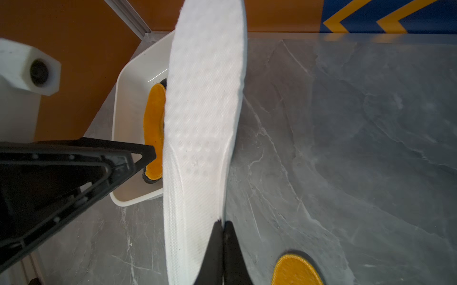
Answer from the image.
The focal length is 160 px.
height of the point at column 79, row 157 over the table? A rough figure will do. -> 9 inches
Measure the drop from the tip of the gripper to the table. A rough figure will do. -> 7 inches
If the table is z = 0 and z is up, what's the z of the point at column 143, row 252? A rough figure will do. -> 0 inches
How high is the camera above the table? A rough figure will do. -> 11 inches
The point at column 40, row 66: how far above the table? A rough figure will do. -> 10 inches
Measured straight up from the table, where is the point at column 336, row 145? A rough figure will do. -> 0 inches
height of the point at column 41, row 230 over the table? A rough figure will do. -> 9 inches
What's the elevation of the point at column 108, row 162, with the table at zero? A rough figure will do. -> 8 inches
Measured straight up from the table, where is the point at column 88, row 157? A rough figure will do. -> 9 inches
